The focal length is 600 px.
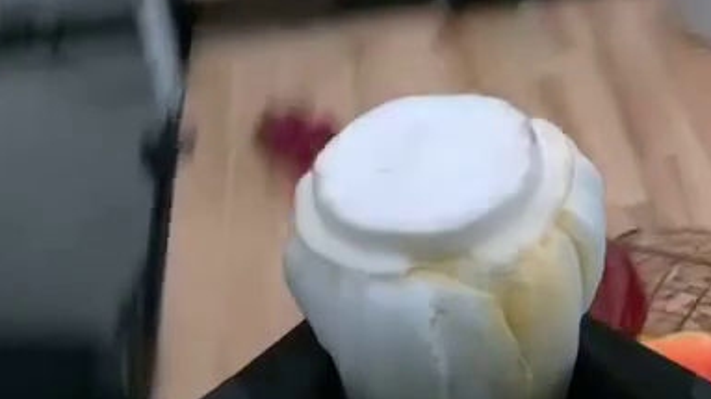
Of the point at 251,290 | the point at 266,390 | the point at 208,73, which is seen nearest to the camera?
the point at 266,390

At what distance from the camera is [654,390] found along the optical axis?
6.7cm

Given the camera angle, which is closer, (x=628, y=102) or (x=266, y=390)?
(x=266, y=390)

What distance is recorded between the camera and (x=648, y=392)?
0.067 m

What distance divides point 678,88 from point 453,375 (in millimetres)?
664

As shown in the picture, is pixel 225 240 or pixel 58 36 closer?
pixel 225 240

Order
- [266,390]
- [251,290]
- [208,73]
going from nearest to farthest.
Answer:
[266,390] → [251,290] → [208,73]

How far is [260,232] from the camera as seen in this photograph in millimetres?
586

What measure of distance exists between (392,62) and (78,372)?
1.472ft

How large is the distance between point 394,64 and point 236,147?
202mm

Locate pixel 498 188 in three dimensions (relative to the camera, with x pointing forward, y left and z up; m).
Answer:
(0.076, -0.018, 0.001)

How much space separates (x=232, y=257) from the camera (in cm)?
57.6

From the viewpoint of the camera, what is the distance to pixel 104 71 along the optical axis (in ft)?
2.625

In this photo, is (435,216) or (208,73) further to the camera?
(208,73)

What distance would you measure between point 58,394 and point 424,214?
1.794 ft

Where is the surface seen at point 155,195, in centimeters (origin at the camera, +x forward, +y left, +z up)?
(62.7, 20.3, 0.3)

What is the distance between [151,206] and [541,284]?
59.1 cm

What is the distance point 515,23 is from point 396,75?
162 mm

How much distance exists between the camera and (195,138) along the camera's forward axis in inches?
26.12

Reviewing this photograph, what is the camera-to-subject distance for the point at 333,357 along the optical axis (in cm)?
8.1

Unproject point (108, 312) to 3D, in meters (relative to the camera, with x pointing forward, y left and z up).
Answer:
(0.547, 0.219, -0.101)

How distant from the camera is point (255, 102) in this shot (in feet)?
2.237

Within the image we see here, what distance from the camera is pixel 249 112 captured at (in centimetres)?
67.5
